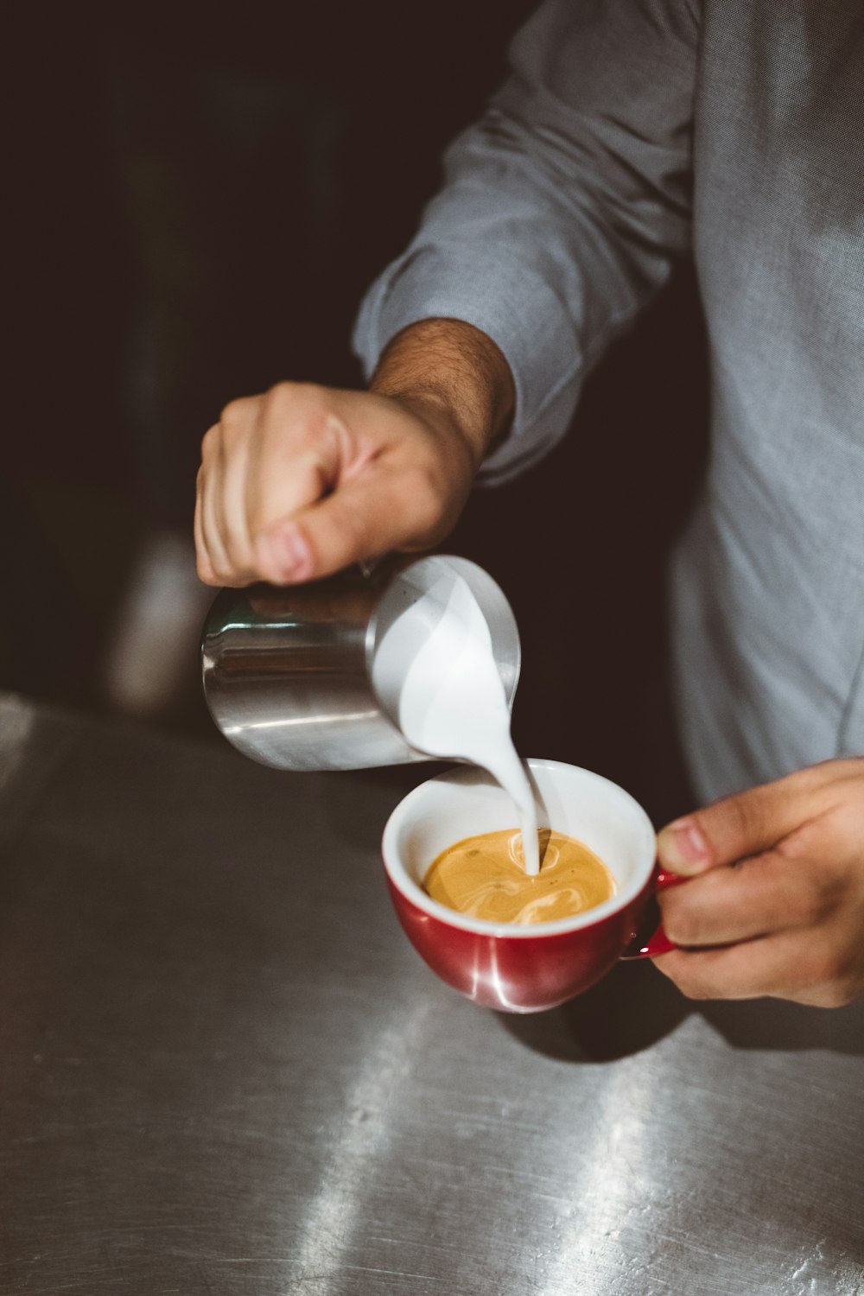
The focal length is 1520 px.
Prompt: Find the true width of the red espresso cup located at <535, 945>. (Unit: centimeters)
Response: The red espresso cup located at <535, 945> is roughly 8.7 centimeters across.

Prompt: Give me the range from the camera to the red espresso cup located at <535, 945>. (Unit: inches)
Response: The red espresso cup located at <535, 945> sits 18.3 inches from the camera.

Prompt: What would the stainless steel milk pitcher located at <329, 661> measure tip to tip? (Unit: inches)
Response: The actual length of the stainless steel milk pitcher located at <329, 661> is close to 3.9 inches.

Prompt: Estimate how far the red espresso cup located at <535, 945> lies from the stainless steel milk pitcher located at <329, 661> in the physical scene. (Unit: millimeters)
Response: Measured point to point, the stainless steel milk pitcher located at <329, 661> and the red espresso cup located at <535, 945> are 108 millimeters apart.

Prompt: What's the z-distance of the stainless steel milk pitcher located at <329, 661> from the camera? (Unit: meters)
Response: The estimated depth of the stainless steel milk pitcher located at <329, 661> from the camera is 0.467 meters.

